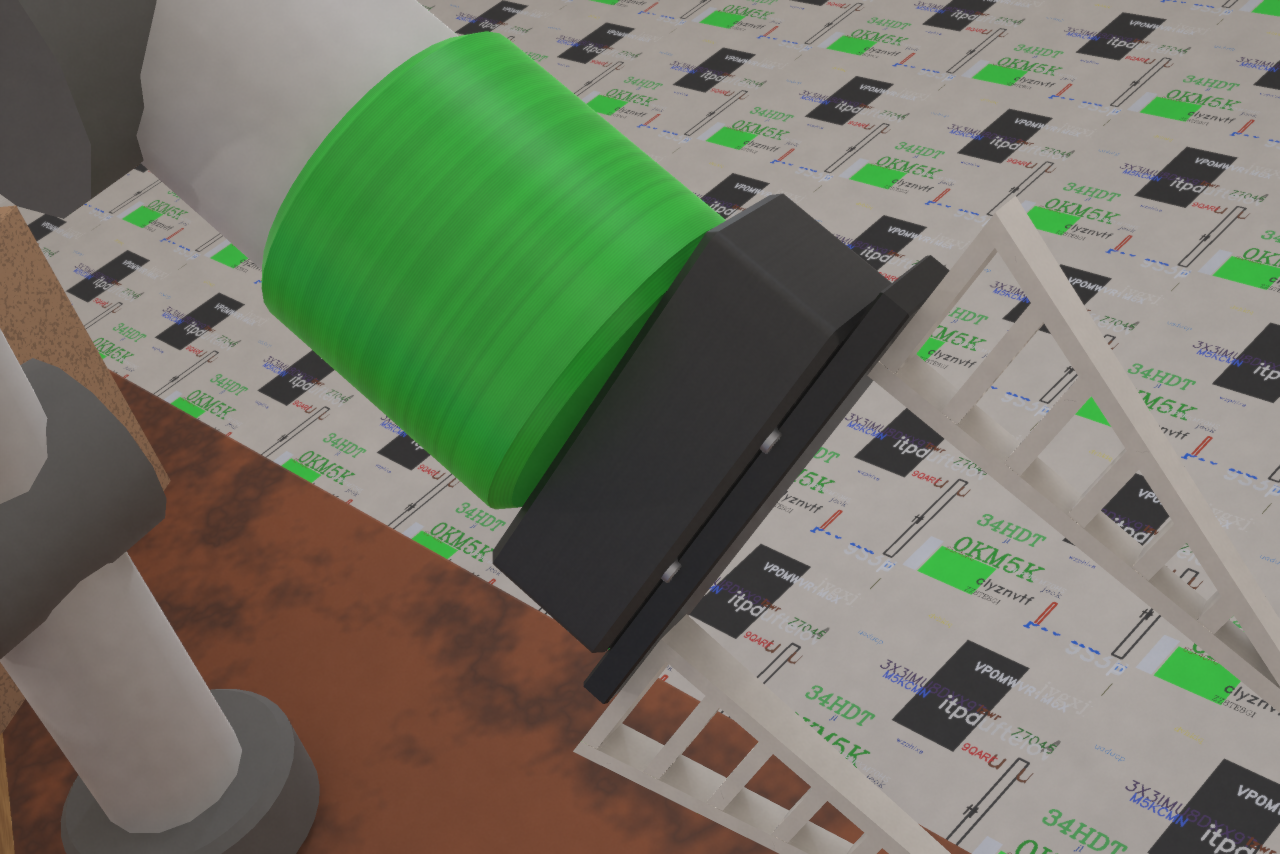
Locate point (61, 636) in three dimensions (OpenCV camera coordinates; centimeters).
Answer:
(-19.9, 7.2, 62.2)

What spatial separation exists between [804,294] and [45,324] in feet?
2.072

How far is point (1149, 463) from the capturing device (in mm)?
279

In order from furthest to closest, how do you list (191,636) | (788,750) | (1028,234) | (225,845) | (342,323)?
(191,636) → (225,845) → (788,750) → (342,323) → (1028,234)

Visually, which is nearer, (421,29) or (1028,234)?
(1028,234)

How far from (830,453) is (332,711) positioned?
1.073 metres

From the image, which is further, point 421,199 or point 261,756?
point 261,756

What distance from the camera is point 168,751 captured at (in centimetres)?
66.6

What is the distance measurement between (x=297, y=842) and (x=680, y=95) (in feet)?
6.093

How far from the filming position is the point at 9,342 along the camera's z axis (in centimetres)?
82.0

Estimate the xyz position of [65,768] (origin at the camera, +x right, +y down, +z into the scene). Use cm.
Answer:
(-24.8, 14.7, 77.9)

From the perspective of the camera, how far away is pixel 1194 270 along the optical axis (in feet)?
6.079

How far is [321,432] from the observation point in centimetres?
204.7

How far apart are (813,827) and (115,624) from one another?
0.363 meters

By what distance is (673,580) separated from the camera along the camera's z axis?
32.0 centimetres

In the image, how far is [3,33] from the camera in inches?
12.06

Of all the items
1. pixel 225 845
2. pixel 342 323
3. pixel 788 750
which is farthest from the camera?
pixel 225 845

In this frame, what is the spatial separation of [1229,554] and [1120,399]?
3.1cm

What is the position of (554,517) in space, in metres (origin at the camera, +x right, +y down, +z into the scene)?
(-0.015, 0.016, 0.324)

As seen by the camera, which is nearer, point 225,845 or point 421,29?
point 421,29

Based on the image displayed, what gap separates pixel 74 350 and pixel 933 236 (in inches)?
52.01

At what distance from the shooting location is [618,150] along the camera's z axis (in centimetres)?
31.2

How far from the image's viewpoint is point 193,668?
2.229 feet
